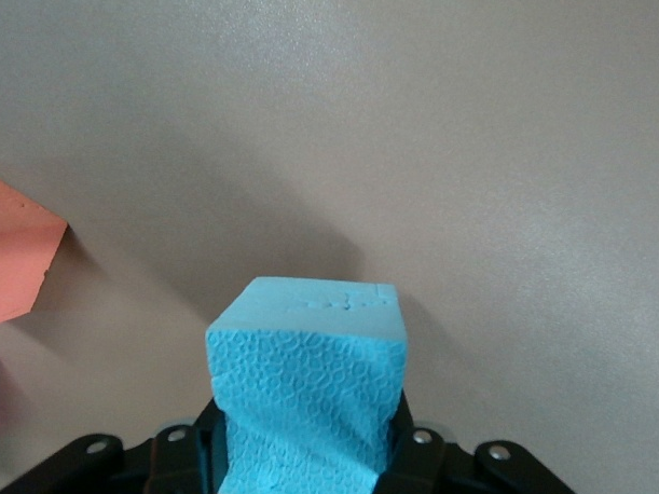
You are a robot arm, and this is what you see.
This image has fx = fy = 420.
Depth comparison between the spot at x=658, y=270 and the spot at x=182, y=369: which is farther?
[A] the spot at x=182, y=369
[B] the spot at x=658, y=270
A
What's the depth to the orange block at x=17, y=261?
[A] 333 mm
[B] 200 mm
B
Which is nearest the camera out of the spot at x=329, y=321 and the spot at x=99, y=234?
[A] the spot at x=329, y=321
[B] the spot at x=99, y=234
A
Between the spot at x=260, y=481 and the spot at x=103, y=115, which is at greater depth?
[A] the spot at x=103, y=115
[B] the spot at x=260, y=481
A
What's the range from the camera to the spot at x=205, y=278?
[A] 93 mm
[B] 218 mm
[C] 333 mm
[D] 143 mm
B
